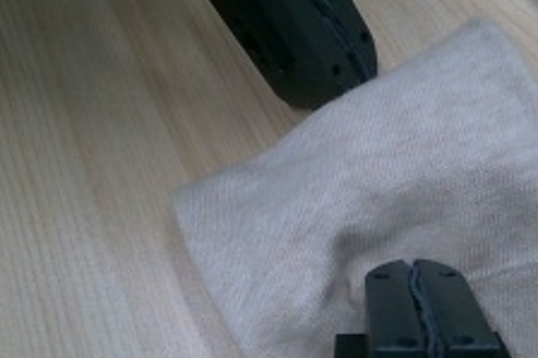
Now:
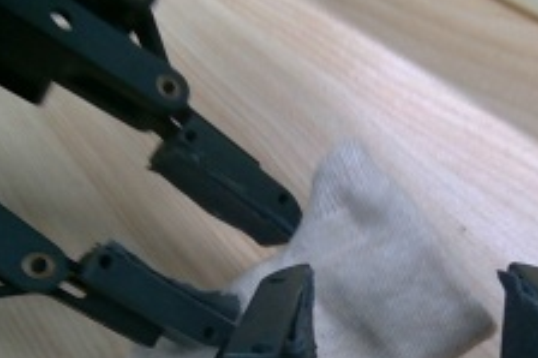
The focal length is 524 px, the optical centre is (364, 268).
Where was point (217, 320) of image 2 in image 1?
moved
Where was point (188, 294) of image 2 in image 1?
moved
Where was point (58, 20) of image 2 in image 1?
moved
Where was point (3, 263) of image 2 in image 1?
moved
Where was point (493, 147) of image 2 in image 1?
out of view
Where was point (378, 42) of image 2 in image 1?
out of view
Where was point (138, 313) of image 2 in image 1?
on the gripper
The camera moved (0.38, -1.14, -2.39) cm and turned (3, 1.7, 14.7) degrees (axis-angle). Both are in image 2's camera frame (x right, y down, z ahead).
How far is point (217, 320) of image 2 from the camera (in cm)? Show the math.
Match in image 1: it moved, so can't triangulate
Estimated depth: about 12.2 cm
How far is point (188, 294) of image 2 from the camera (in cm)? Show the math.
Match in image 1: it moved, so can't triangulate
Estimated depth: about 12.2 cm
